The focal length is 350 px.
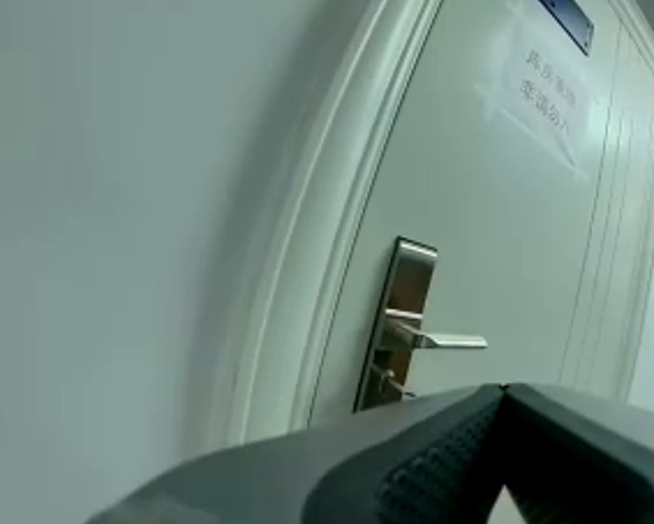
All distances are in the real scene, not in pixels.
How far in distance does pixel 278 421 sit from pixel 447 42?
60.0cm

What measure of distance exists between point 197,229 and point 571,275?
0.72 metres

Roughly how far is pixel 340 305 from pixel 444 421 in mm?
402

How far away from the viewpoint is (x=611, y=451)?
53 mm

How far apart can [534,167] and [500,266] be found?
21.5cm

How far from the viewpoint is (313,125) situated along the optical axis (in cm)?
40.5

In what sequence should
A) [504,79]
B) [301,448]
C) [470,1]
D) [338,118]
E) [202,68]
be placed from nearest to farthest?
[301,448] < [202,68] < [338,118] < [470,1] < [504,79]

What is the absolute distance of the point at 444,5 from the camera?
0.45 metres

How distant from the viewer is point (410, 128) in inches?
18.73

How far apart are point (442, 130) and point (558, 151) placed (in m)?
0.31

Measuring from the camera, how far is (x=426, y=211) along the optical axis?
508mm

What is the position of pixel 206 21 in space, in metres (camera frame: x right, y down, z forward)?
(-0.157, -0.258, 0.367)

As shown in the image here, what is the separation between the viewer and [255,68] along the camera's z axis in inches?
15.56

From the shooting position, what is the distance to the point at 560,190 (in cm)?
60.4

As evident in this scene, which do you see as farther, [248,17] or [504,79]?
[504,79]

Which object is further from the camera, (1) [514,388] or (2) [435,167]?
(2) [435,167]

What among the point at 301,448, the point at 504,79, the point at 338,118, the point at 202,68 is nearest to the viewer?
the point at 301,448

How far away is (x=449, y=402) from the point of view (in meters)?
0.09

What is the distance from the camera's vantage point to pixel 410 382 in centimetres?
54.7

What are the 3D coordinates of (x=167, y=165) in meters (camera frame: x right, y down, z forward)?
(-0.175, -0.096, 0.389)

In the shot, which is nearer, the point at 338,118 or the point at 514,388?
the point at 514,388

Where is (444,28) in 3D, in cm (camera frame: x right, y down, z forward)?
(15.9, -37.2, 46.1)

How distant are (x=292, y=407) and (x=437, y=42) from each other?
566mm
